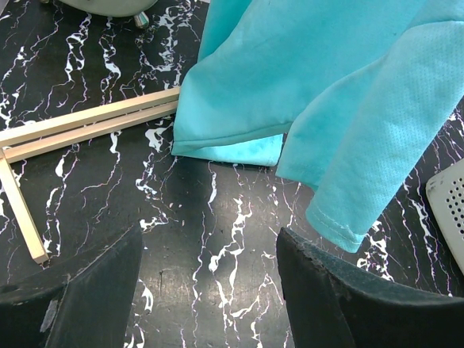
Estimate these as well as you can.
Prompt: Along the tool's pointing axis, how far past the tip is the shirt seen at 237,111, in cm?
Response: around 21.3cm

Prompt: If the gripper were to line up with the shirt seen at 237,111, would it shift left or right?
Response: right

